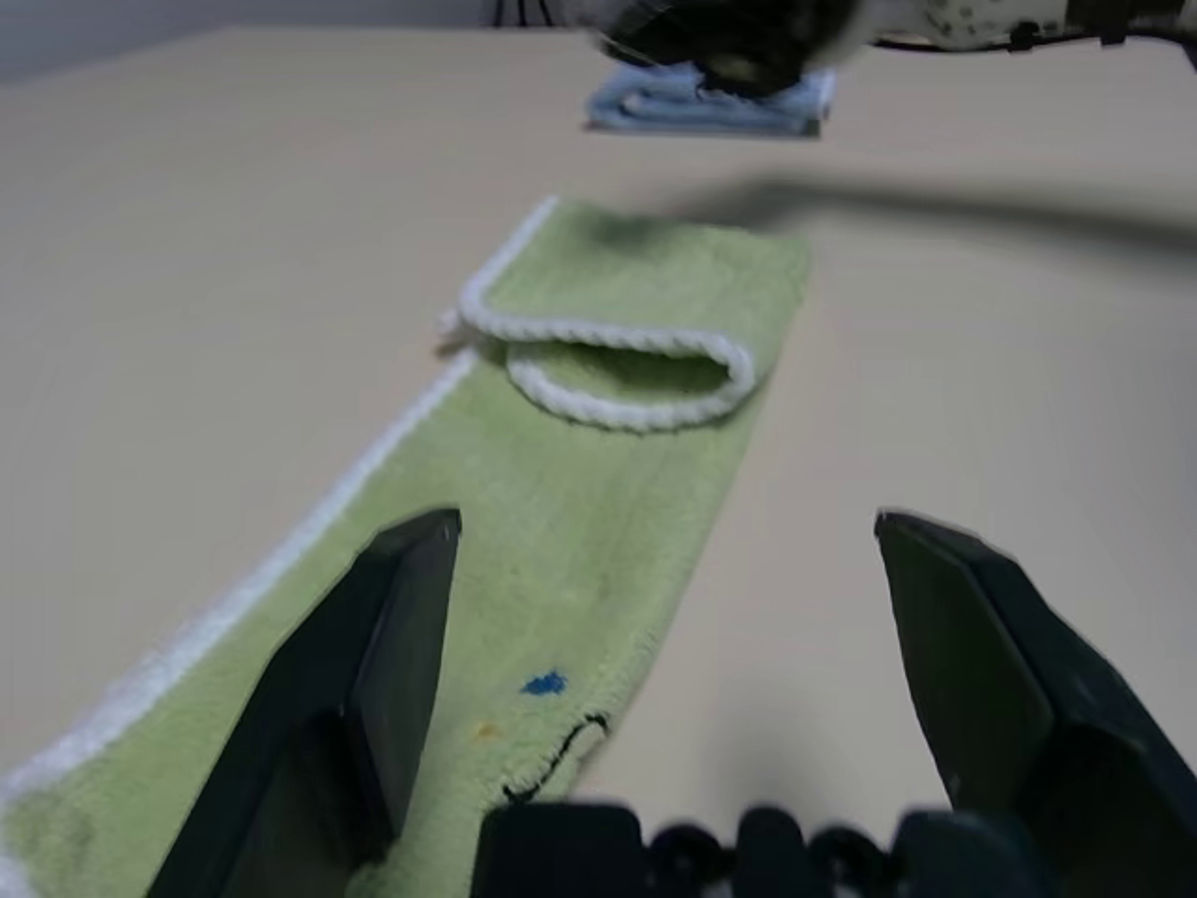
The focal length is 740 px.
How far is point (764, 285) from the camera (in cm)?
33.3
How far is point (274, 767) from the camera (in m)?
0.066
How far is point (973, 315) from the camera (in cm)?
33.1
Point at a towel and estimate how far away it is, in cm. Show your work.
Position in the image: (663, 98)
Endpoints: (594, 95), (829, 103)
Span in the image = √((829 − 594)² + (103 − 95)²) = 235 px
True span ≈ 17.4 cm
Depth = focal length × true span / span in the image = 740 × 17.4 / 235 = 54.8 cm
